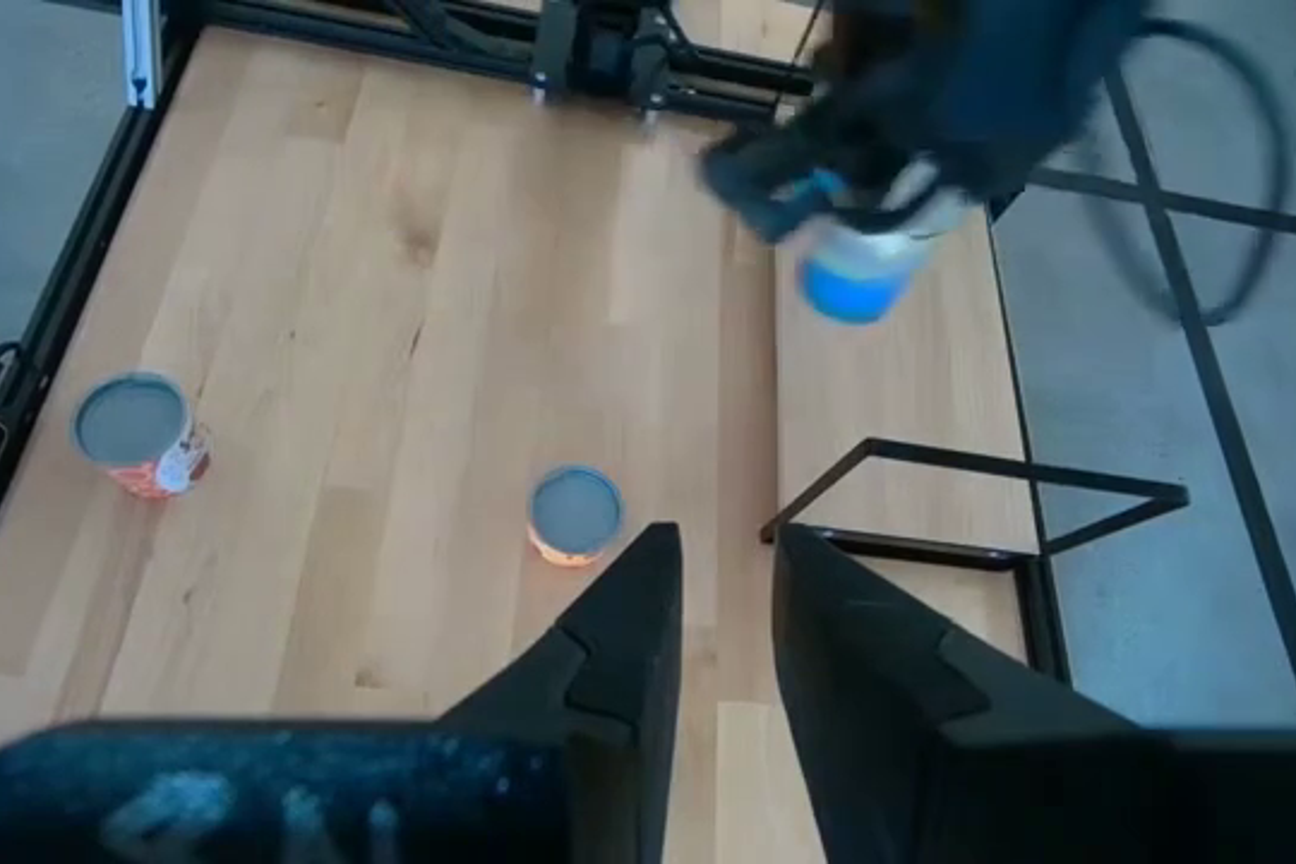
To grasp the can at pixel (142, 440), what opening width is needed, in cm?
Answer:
8.1
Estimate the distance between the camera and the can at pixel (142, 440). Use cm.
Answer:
46.9
